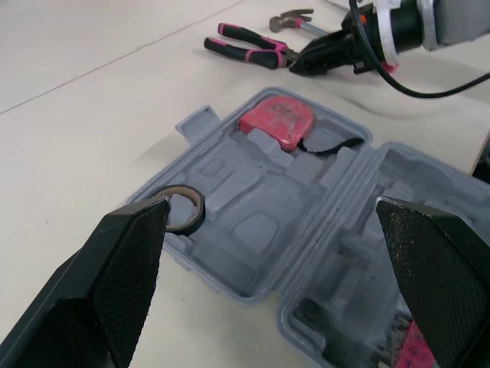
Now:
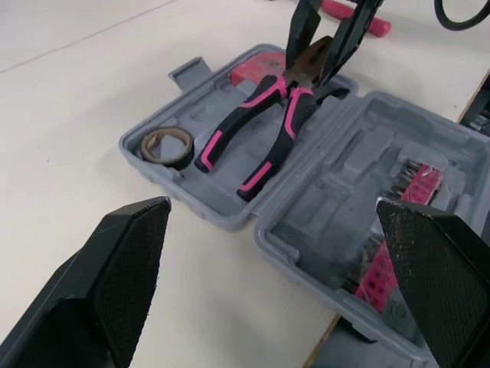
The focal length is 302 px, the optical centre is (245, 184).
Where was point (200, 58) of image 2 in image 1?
[209, 107]
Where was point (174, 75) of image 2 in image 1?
[182, 127]
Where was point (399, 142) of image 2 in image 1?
[418, 200]
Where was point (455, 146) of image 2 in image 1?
[475, 203]
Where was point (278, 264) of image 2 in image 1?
[304, 355]
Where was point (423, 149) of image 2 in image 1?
[443, 208]
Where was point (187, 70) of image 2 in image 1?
[194, 121]
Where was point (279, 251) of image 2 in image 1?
[305, 341]
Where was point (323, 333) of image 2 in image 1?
out of view
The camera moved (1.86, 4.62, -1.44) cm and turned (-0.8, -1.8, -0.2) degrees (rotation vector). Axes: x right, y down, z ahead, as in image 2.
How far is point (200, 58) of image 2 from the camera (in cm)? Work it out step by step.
In image 1: (209, 107)
Lens distortion: small
Without the rotation = (209, 107) rotated by (0.8, 1.8, 0.2) degrees = (219, 103)
Disparity in y = 103 - 58 = 45 px
Pixels from centre = 103 - 184 = -81 px
Depth = (focal length * move down - pixels from centre * move ahead) / disparity = (302 * 4.62 - (-81) * (-1.44)) / 45 = (1395.24 - 116.64) / 45 = 1278.6 / 45 = 28.4 cm
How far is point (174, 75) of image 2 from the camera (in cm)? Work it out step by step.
In image 1: (182, 127)
Lens distortion: small
Without the rotation = (182, 127) rotated by (0.8, 1.8, 0.2) degrees = (192, 123)
Disparity in y = 123 - 75 = 48 px
Pixels from centre = 123 - 184 = -61 px
Depth = (focal length * move down - pixels from centre * move ahead) / disparity = (302 * 4.62 - (-61) * (-1.44)) / 48 = (1395.24 - 87.84) / 48 = 1307.4 / 48 = 27.2 cm
